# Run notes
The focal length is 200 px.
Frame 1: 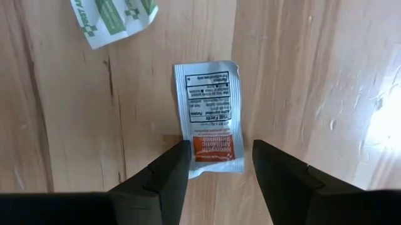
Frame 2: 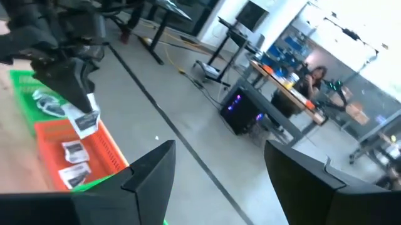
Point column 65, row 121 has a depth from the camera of 398 mm.
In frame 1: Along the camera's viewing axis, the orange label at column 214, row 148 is 106 mm out.
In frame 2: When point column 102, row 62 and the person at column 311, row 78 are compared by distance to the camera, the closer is point column 102, row 62.
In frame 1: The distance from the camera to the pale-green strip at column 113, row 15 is 80 mm.
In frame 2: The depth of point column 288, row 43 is 4612 mm.
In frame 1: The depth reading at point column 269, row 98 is 103 mm.
